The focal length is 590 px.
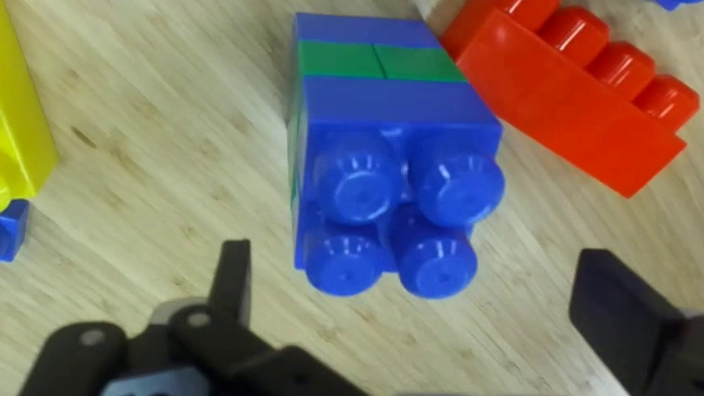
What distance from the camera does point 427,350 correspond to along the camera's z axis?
425mm

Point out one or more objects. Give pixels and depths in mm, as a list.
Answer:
- blue block [404, 102]: 201 mm

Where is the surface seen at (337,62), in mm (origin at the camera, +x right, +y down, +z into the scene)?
(-6, -52, 229)

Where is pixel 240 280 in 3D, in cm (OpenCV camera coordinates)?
(-2.5, 1.8, 13.2)

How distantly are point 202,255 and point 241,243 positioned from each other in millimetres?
219

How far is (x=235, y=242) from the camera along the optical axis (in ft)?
0.499

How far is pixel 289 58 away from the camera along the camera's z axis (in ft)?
0.969

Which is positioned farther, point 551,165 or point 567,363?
point 567,363

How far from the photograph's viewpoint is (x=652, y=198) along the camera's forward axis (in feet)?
1.194

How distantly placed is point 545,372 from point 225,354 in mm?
393

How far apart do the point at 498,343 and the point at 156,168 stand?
0.261 metres

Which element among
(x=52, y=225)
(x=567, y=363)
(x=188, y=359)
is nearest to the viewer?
(x=188, y=359)

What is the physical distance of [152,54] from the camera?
287 millimetres

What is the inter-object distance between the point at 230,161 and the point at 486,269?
0.176m

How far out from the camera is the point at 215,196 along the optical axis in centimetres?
33.7

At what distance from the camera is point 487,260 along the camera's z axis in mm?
380

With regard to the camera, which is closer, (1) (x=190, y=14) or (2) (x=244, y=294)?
(2) (x=244, y=294)

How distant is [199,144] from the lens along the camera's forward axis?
12.50 inches
